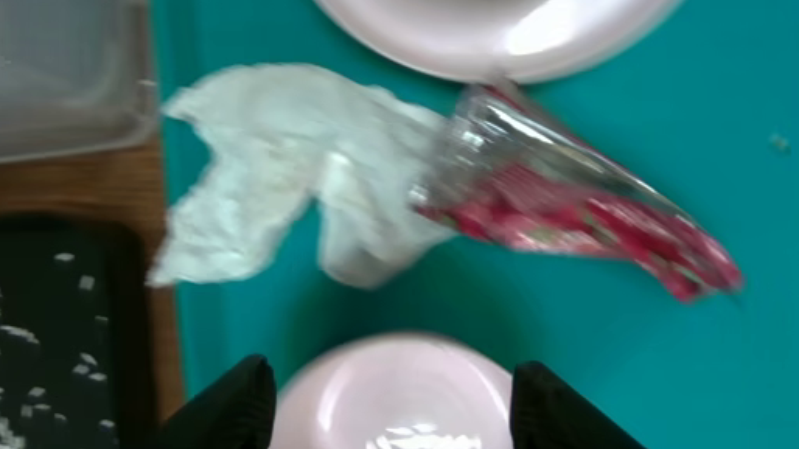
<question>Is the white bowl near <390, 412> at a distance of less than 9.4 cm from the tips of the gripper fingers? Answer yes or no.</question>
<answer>no</answer>
